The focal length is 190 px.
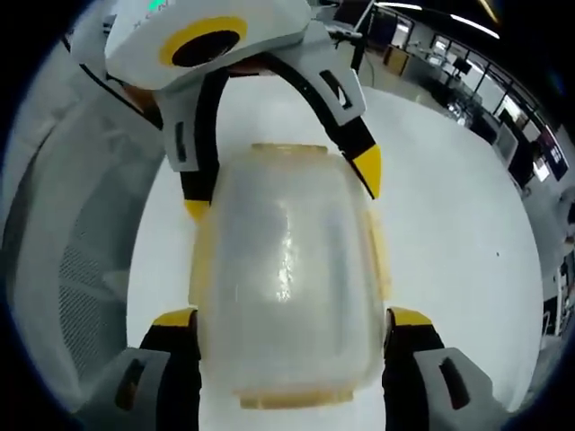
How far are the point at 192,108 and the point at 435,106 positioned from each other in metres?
4.16

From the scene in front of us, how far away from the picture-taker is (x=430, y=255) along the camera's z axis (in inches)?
7.42

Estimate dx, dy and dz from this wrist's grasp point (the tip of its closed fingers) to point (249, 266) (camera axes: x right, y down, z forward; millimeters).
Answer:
(-44, -19, 17)

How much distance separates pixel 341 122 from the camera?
0.10 metres

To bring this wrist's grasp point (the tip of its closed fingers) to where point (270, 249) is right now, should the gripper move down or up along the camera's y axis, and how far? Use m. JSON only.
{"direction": "up", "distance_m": 0.032}

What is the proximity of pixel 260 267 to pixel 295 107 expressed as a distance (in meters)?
0.29

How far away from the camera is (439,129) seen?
1.193 ft

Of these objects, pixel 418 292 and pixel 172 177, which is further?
pixel 172 177

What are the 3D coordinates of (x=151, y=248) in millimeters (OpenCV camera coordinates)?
(-154, 31, 169)

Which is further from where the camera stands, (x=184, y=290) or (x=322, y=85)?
(x=184, y=290)

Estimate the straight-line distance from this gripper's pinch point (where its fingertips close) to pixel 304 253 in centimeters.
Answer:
3.7

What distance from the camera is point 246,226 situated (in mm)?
157

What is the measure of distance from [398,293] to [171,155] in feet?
0.77

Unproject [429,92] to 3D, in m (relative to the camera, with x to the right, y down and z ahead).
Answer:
(3.156, -2.911, 2.704)

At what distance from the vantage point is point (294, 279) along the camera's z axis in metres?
0.14

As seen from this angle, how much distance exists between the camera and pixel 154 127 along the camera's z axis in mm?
215

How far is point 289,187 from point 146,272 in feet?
0.58

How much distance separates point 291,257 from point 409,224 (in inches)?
6.30

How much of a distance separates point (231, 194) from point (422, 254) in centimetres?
22.6

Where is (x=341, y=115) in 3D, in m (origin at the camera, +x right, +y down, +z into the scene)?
(0.029, -0.060, 0.094)

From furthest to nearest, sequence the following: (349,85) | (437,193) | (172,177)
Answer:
(437,193) → (172,177) → (349,85)

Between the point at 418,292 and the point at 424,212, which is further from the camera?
the point at 424,212

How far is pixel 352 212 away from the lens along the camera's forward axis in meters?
0.17

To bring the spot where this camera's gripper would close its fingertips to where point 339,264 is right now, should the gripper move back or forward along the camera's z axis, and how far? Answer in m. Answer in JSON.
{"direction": "forward", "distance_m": 0.022}

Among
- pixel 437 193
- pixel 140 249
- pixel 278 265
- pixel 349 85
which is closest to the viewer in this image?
pixel 349 85

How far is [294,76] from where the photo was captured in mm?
82

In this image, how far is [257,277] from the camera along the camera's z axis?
0.14 m
